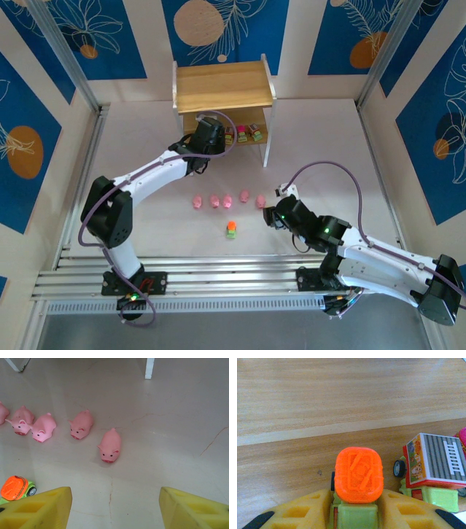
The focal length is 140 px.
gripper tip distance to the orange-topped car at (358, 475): 3 cm
